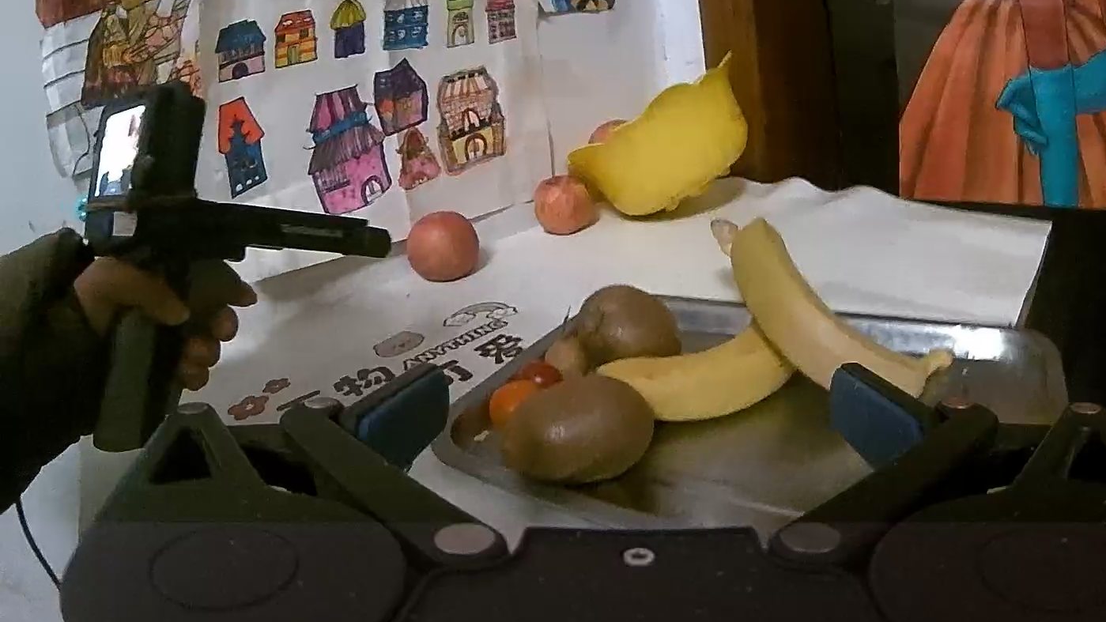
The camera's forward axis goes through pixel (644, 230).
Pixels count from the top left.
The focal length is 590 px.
Measured from the camera, what are the coordinates of the kiwi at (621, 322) along x right, y down, z forward? Please use cm. -> [-0.9, 5.0, 31.1]
